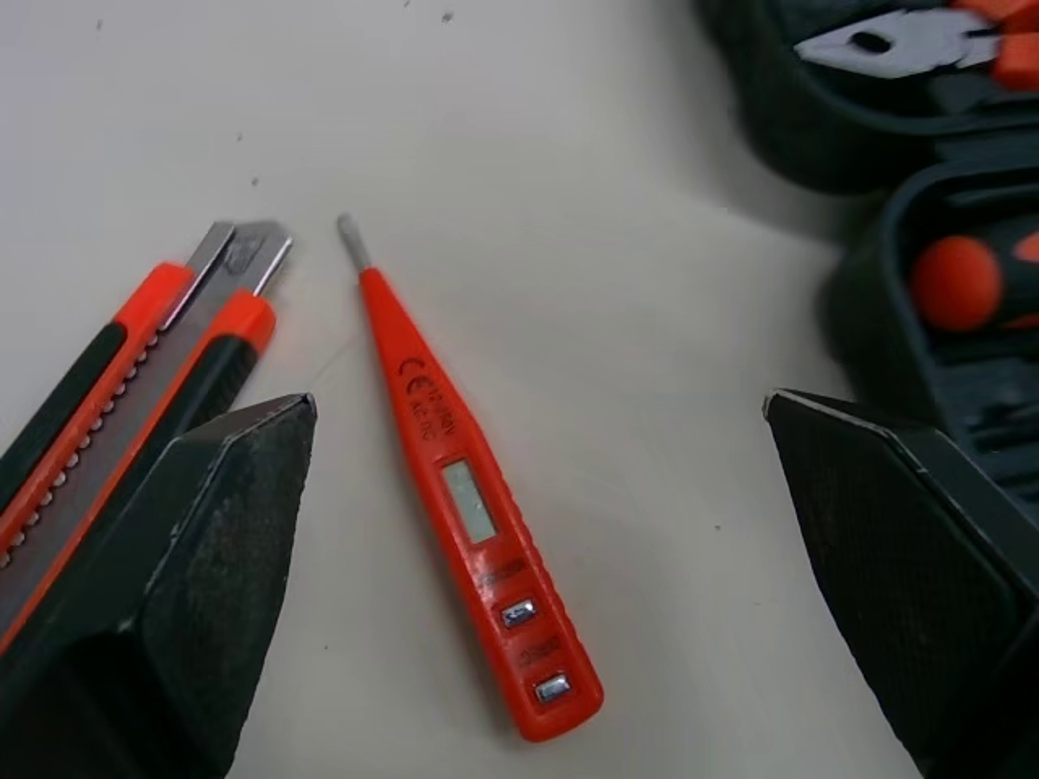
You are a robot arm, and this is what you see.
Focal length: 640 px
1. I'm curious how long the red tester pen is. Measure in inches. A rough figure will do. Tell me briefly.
About 4 in.
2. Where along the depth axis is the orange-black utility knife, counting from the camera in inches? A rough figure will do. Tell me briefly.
6 in, roughly.
